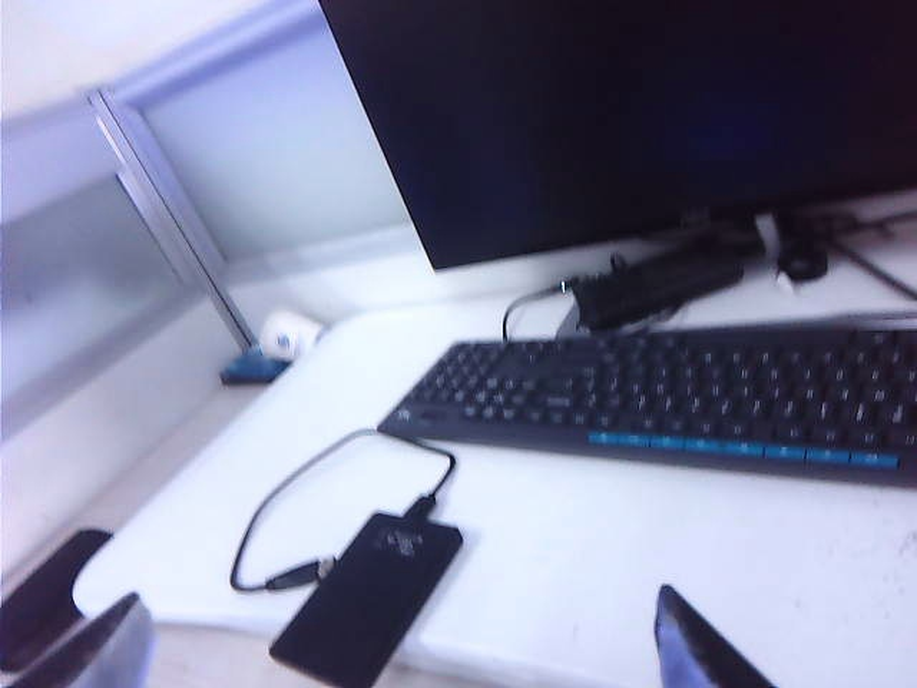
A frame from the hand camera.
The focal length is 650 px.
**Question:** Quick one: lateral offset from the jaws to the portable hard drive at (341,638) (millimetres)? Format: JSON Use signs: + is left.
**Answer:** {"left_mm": 70}

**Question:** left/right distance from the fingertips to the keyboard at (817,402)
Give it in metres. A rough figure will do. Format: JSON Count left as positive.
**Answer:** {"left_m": -0.22}

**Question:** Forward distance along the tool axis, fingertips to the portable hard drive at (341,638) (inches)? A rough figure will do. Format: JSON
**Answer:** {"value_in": 7}

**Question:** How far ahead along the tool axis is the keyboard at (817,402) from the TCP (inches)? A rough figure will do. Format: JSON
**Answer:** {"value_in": 10}

